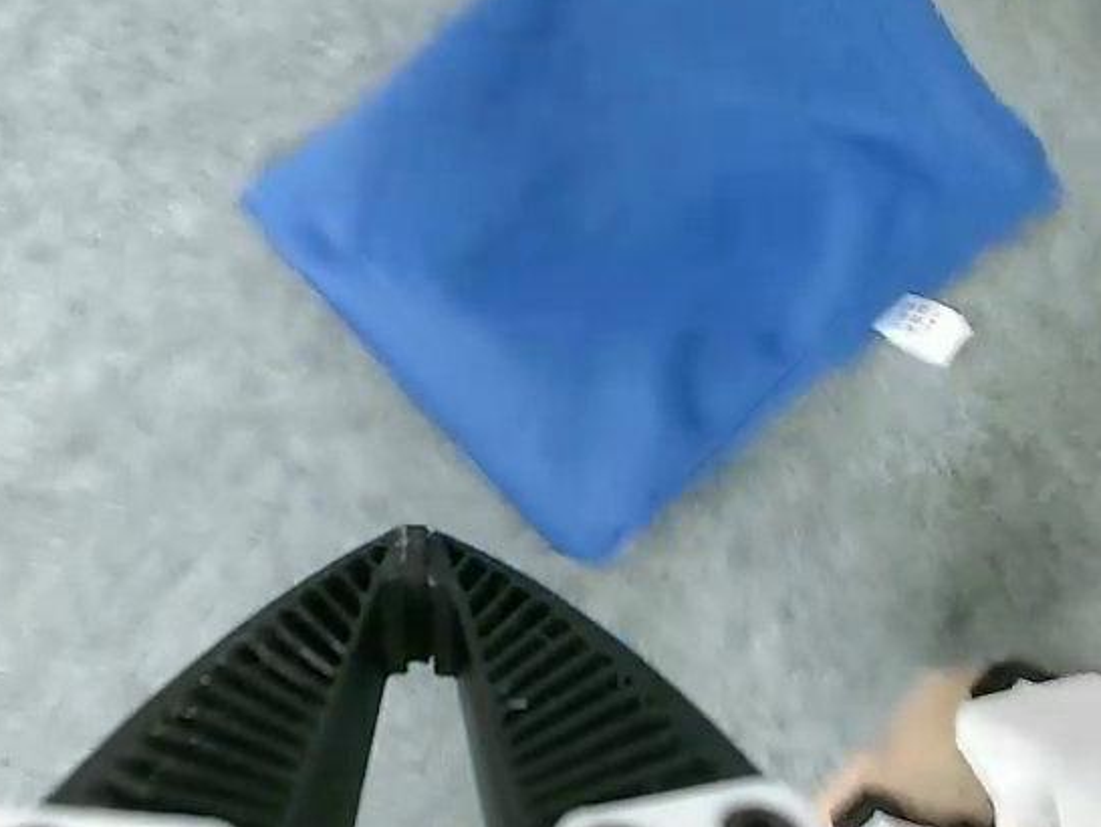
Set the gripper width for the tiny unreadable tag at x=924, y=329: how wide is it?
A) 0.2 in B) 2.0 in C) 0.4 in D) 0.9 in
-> D)
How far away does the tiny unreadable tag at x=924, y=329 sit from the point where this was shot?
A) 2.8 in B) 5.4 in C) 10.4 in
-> C)
